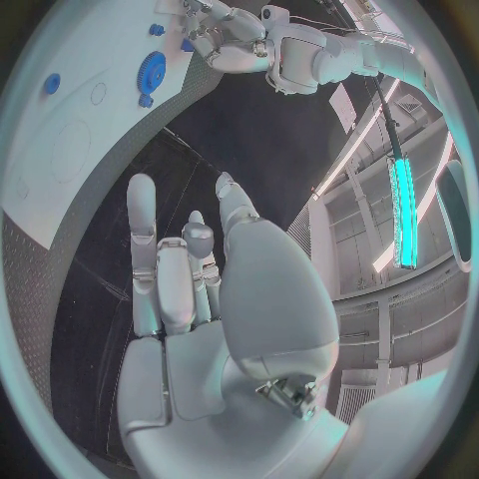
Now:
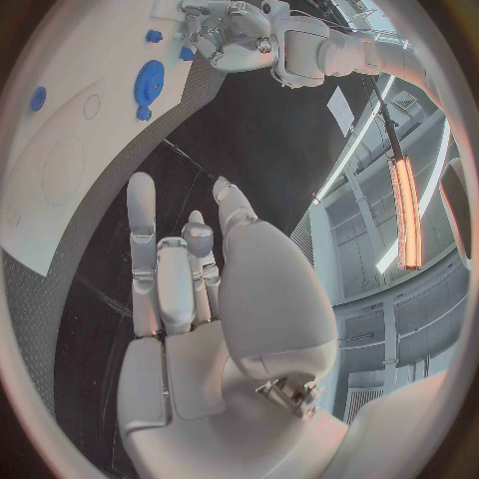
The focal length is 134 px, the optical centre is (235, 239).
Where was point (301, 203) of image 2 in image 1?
[301, 197]
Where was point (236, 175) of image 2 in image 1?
[235, 165]
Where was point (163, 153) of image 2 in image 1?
[163, 140]
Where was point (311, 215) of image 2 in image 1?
[310, 210]
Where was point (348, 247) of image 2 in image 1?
[346, 245]
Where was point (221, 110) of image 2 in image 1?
[222, 100]
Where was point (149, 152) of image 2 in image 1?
[149, 138]
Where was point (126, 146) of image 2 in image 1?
[128, 131]
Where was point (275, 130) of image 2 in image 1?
[276, 123]
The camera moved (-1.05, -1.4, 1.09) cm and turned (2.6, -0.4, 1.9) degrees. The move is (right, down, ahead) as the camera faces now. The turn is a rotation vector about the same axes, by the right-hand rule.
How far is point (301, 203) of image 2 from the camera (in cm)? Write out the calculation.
Same point in image 1: (301, 197)
Lens distortion: too large to triangulate
Depth by eye: about 109.4 cm
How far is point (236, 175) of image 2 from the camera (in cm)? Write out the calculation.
Same point in image 1: (235, 165)
Lens distortion: too large to triangulate
Depth by eye: about 94.4 cm
